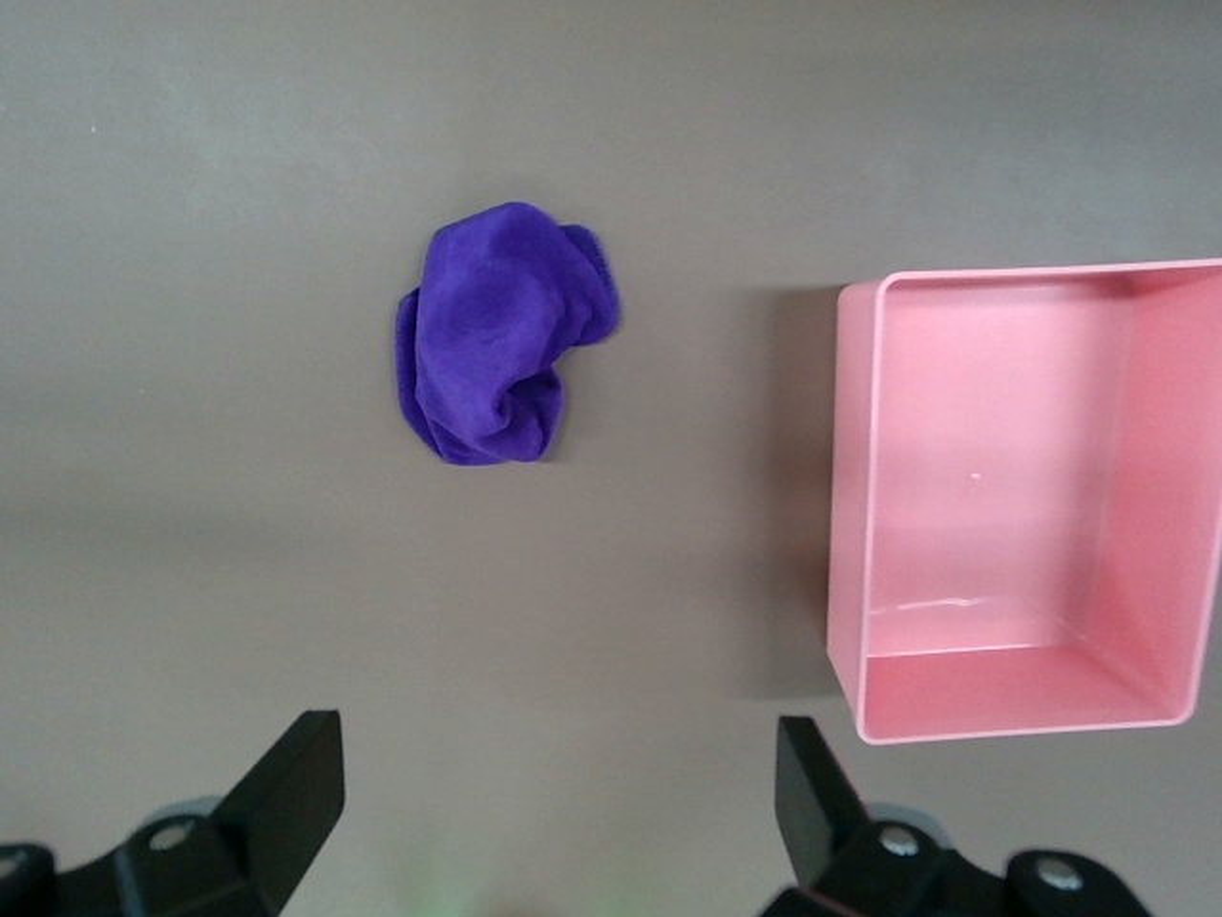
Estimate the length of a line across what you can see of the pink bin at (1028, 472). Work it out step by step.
Actual size ≈ 33.0 cm
Opposite edges: (1025, 270), (1025, 732)
Size in the image = 732 - 270 = 462 px
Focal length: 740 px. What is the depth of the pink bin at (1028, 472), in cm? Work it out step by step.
Distance from the camera = focal length · actual size / size in the image = 740 · 33.0 / 462 = 52.9 cm
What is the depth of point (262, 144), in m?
0.496
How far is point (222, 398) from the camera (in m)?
0.538
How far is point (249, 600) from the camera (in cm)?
57.8
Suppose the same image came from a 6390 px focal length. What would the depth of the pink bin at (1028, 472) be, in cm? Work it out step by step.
Distance from the camera = focal length · actual size / size in the image = 6390 · 33.0 / 462 = 456.4 cm
